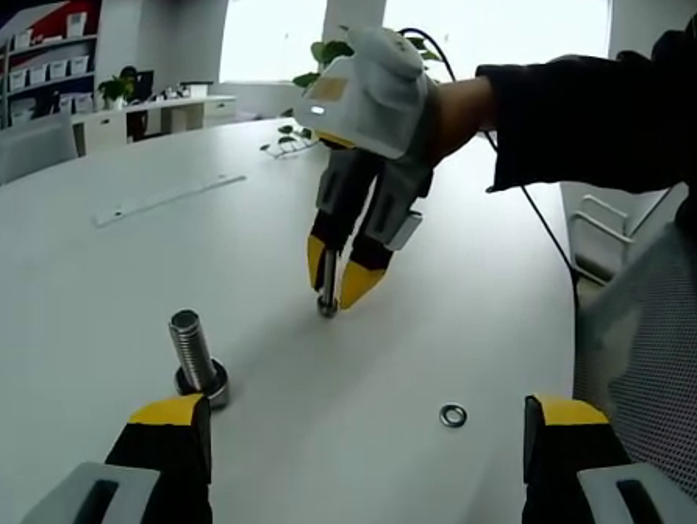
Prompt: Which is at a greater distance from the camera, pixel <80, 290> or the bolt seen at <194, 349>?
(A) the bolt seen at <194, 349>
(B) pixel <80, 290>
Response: (B) pixel <80, 290>

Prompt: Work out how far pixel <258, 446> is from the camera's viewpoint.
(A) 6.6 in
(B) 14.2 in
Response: (A) 6.6 in

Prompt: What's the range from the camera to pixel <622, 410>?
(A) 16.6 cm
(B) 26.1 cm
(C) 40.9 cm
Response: (A) 16.6 cm

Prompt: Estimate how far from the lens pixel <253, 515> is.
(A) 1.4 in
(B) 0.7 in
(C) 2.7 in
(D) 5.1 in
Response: (D) 5.1 in

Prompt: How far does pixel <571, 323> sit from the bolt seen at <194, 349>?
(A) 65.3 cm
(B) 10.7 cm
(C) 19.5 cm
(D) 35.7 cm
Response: (D) 35.7 cm

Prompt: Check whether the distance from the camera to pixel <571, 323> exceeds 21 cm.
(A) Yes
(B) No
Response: (A) Yes

